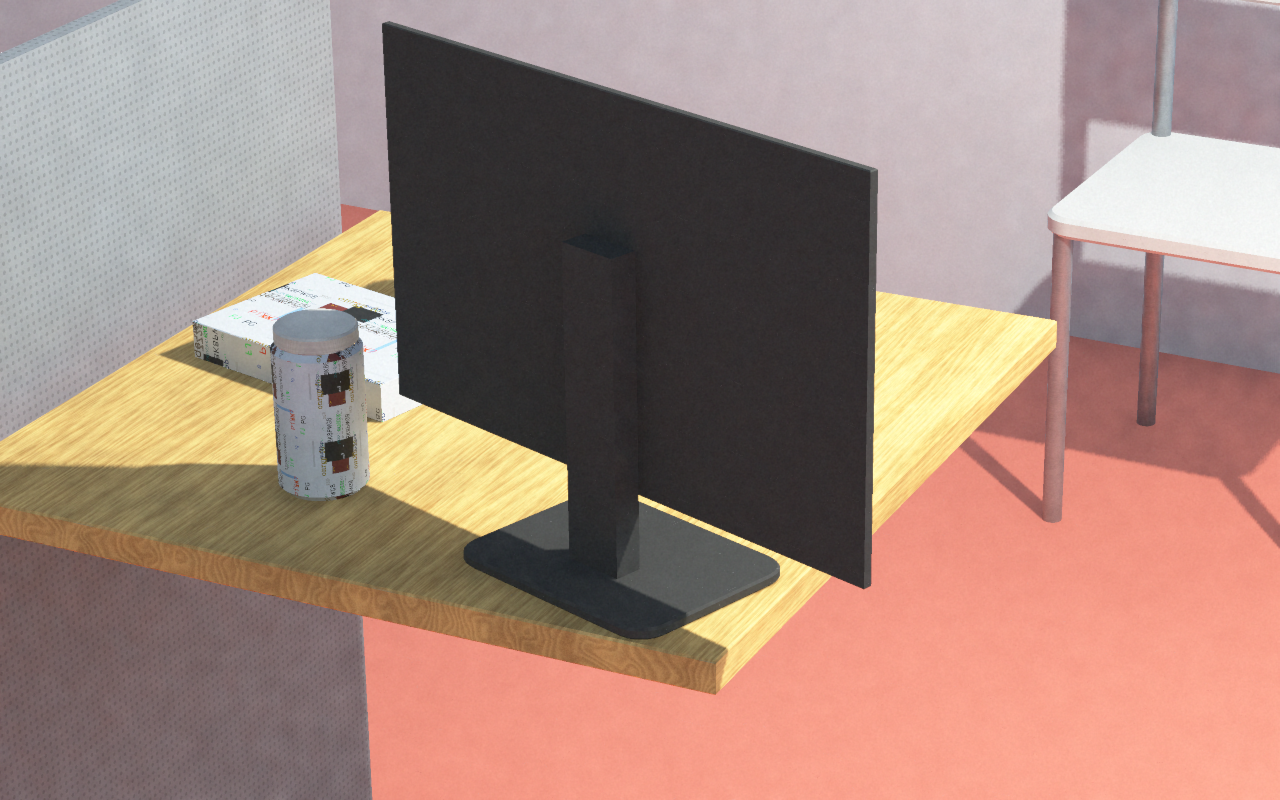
0.1 feet: is the jar seen at [319, 404] wider than that? Yes or no?

yes

What depth would a depth sensor at the camera report for the monitor seen at [635, 328]? Use a full sentence.

The monitor seen at [635, 328] lies at roughly 8 feet from the camera.

depth from camera for the jar seen at [319, 404]
Use a full sentence.

The distance between the camera and the jar seen at [319, 404] comes out to 9 feet.

